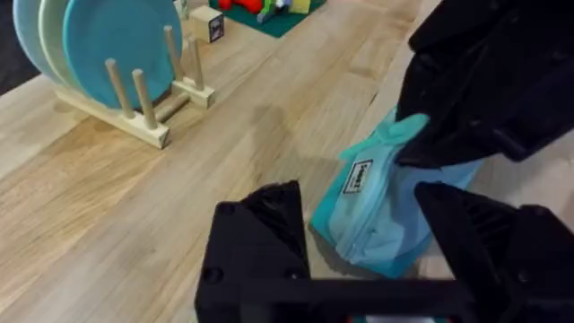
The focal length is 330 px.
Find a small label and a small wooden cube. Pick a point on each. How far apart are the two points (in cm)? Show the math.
Small label: pixel (360, 170), depth ≈ 22.2 cm
Small wooden cube: pixel (206, 16), depth ≈ 39.1 cm
Offset across the image ≈ 23.2 cm
Depth offset = 39.1 − 22.2 = 16.9 cm
Straight-line distance = √(offset across the image² + depth offset²) = √(23.2² + 16.9²) = 28.7 cm
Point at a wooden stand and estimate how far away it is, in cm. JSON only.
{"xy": [144, 125], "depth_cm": 28.5}
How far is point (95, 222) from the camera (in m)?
0.241
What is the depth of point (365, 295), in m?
0.102
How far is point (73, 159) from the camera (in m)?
0.275
